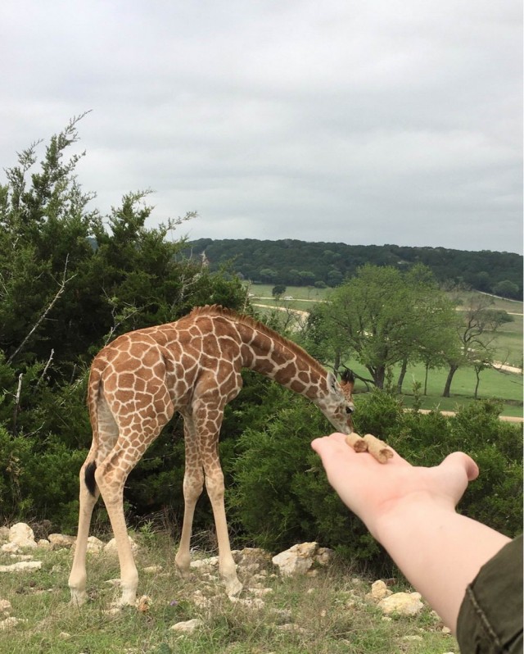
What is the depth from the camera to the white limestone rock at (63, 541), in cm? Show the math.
Opposite edges: (47, 540), (75, 540)
Actual span across the line of sight ≈ 25.9 cm
Apparent span = 75 - 47 = 28 px
Focal length ≈ 670 px
Distance from the camera = focal length * actual span / apparent span = 670 * 25.9 / 28 = 619.8 cm
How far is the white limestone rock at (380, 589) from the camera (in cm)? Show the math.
Opposite edges: (370, 597), (387, 584)
Actual span across the line of sight ≈ 15.8 cm
Apparent span = sqrt((387 - 370)^2 + (597 - 584)^2) = 21 px
Distance from the camera = focal length * actual span / apparent span = 670 * 15.8 / 21 = 504.1 cm
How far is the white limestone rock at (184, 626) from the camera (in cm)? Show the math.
Opposite edges: (169, 629), (203, 622)
Actual span across the line of sight ≈ 20.6 cm
Apparent span = sqrt((203 - 169)^2 + (629 - 622)^2) = 35 px
Distance from the camera = focal length * actual span / apparent span = 670 * 20.6 / 35 = 394.3 cm
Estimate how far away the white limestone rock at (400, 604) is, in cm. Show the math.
Opposite edges: (377, 604), (423, 604)
Actual span across the line of sight ≈ 31.7 cm
Apparent span = 423 - 377 = 46 px
Distance from the camera = focal length * actual span / apparent span = 670 * 31.7 / 46 = 461.7 cm
